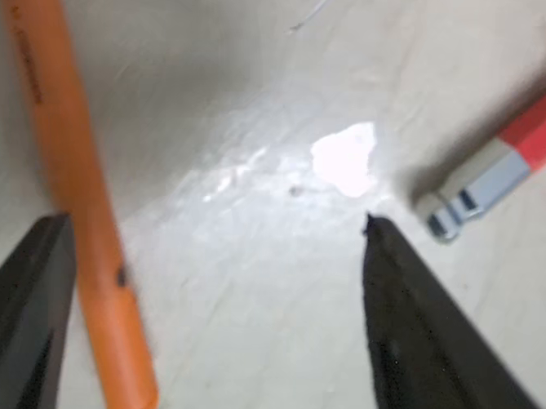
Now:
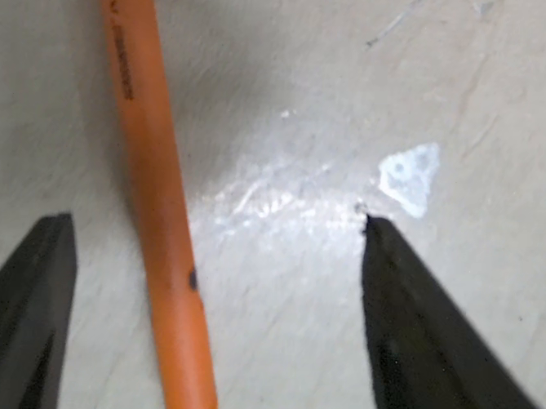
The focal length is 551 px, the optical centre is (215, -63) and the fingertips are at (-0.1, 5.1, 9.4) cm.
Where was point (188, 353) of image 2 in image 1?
[122, 348]
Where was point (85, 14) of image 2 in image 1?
out of view
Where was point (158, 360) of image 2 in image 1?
[95, 357]
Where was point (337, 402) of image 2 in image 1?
[286, 382]
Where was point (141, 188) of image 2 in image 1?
[61, 192]
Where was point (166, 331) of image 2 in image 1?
[99, 329]
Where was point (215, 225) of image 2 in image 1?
[148, 220]
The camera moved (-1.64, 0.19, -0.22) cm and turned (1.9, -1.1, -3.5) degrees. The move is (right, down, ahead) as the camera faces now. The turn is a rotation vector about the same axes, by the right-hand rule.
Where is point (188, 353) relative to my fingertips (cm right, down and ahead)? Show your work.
Same point in image 1: (122, 348)
Lens distortion: small
Without the rotation = (122, 348) rotated by (-1.9, 1.1, 3.5) degrees = (105, 369)
Disparity in x = 105 − 188 = -83 px
Pixels from centre = 105 − 215 = -110 px
Depth = (focal length × move right − pixels from centre × move ahead) ÷ disparity = (551 × (-1.64) − (-110) × (-0.22)) ÷ (-83) = (-903.64 − 24.2) ÷ (-83) = -927.84 ÷ (-83) = 11.2 cm
Right of the camera ≈ -0.5 cm
Down from the camera ≈ 7.9 cm
Offset = (right, down, depth) − fingertips = (-0.5, 7.9, 11.2) − (-0.1, 5.1, 9.4) = (-0.4, 2.8, 1.8) cm
Would closing now pinch that exact spot? no
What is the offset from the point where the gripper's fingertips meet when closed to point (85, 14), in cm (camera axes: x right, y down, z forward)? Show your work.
Same point in image 1: out of view, so can't triangulate
Depth ≈ 11.2 cm
Right of the camera = (x − centre x) × depth ÷ focal length = (85 − 215) × 11.2 ÷ 551 = -2.6 cm
Down from the camera = (y − centre y) × depth ÷ focal length = (14 − (-63)) × 11.2 ÷ 551 = 1.6 cm
Offset = (right, down, depth) − fingertips = (-2.6, 1.6, 11.2) − (-0.1, 5.1, 9.4) = (-2.5, -3.5, 1.8) cm
Would closing now pinch that exact spot? no
